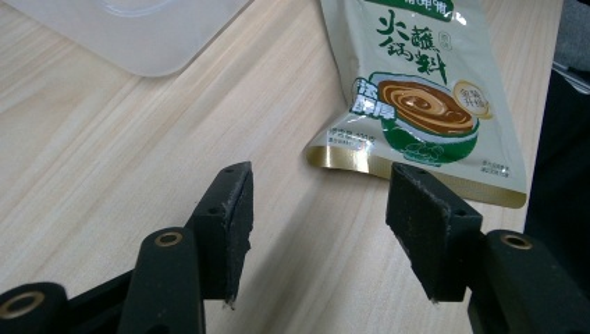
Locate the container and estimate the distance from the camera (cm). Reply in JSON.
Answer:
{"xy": [139, 27], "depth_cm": 12.5}

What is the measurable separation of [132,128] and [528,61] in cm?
26.2

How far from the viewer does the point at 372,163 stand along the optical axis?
15.1cm

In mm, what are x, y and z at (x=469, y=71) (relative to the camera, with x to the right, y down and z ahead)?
(114, -63, 196)

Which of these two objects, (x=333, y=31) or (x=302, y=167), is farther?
(x=333, y=31)

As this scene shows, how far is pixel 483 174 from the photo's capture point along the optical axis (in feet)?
0.536

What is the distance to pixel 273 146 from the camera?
16.2 cm

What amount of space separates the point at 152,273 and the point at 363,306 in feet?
0.349

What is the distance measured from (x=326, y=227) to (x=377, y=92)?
74 mm

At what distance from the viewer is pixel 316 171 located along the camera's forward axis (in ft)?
0.521

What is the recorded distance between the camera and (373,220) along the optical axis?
15.2cm

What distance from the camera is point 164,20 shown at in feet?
0.424

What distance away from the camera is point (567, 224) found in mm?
228

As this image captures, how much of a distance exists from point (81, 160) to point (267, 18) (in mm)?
139

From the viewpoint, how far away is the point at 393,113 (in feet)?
0.499

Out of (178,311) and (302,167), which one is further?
(302,167)

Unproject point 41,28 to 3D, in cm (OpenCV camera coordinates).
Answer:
(-14.7, -8.0, 17.3)
